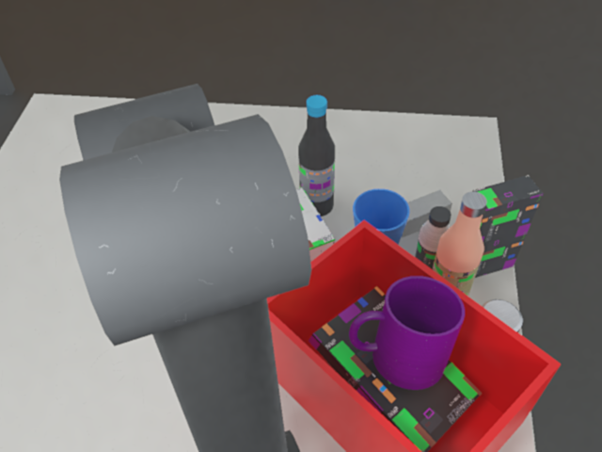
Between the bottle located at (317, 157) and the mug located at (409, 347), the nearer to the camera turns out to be the mug.
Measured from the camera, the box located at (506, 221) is 90.4 cm away.
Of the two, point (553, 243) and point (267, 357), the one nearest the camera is point (267, 357).
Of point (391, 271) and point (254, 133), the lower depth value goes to point (254, 133).
